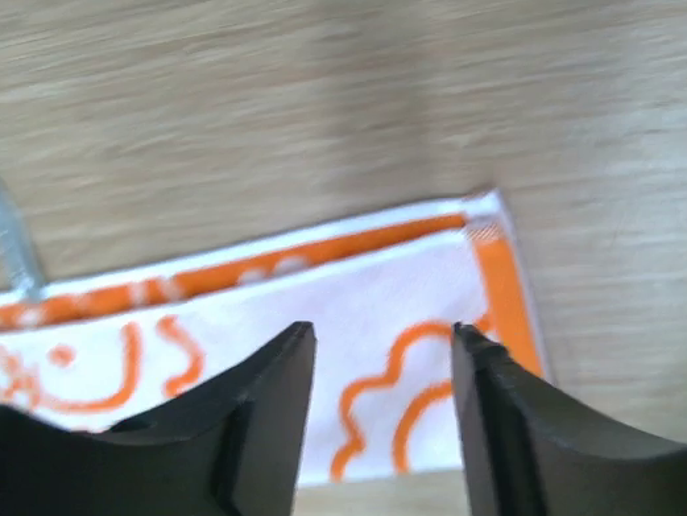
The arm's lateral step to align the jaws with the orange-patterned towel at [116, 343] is 13.8 cm to the left.
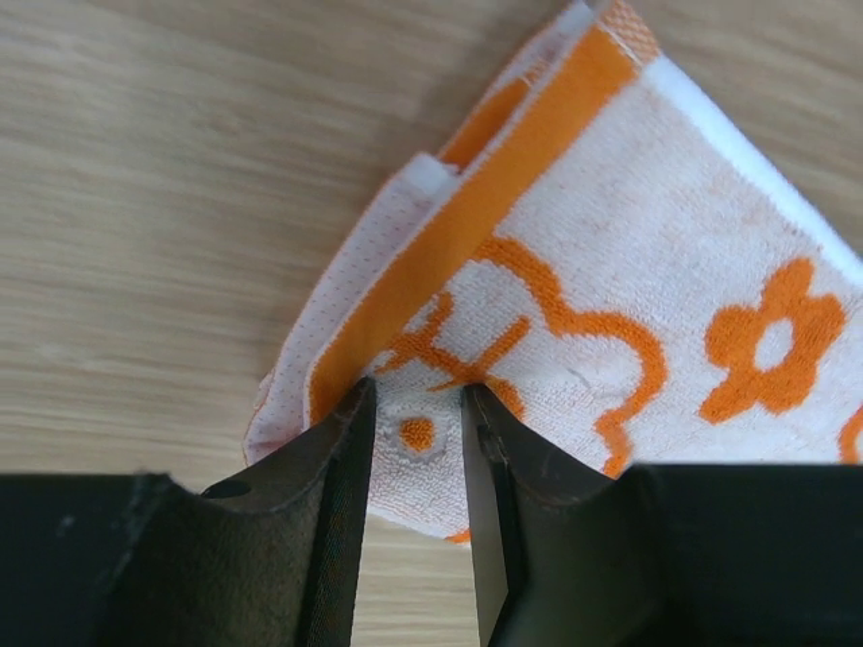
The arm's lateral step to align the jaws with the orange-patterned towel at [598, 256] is 4.6 cm to the right.
